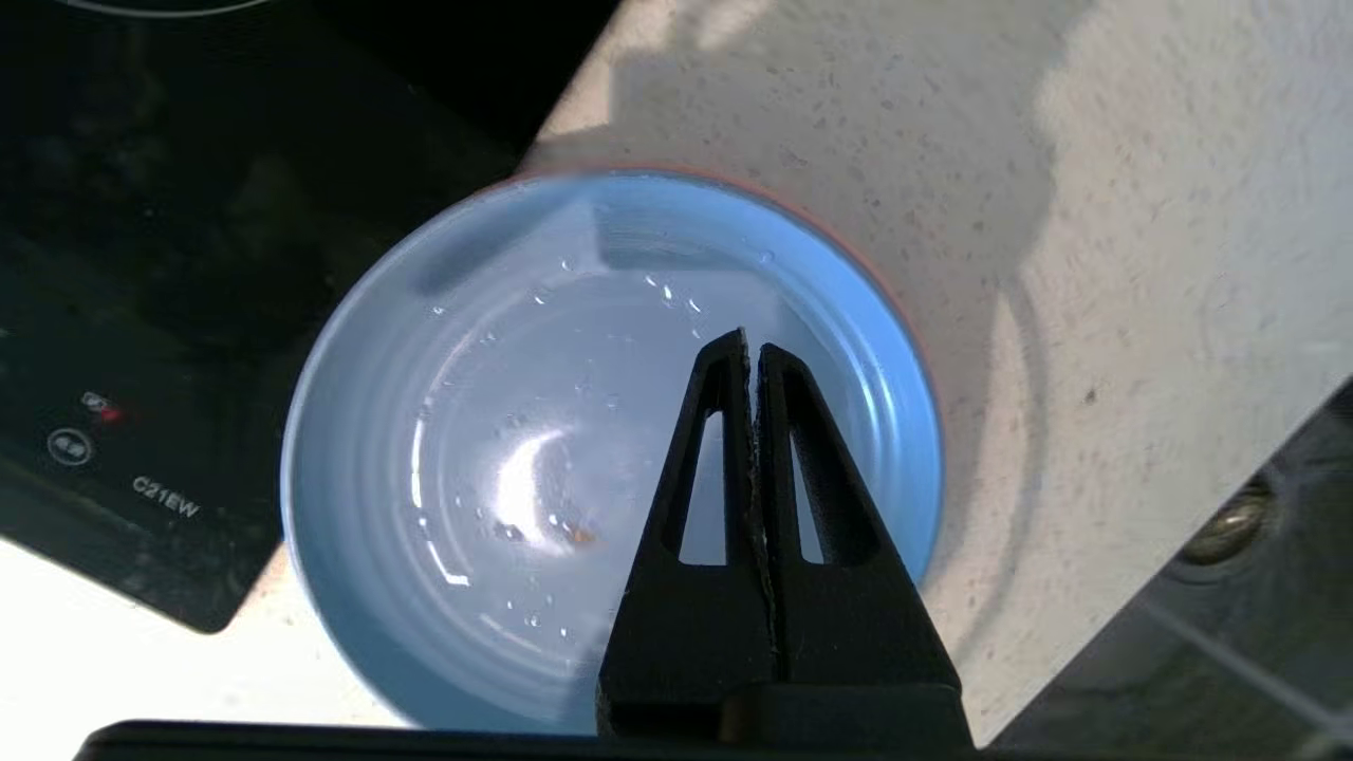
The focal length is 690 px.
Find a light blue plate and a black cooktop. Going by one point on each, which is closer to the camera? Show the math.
Light blue plate: pixel (490, 389), depth ≈ 22.2 cm
Black cooktop: pixel (233, 151), depth ≈ 19.9 cm
Comparison: 19.9 < 22.2
Answer: black cooktop
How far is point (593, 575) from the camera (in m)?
0.24
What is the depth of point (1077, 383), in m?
0.25
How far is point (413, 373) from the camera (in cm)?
20.9
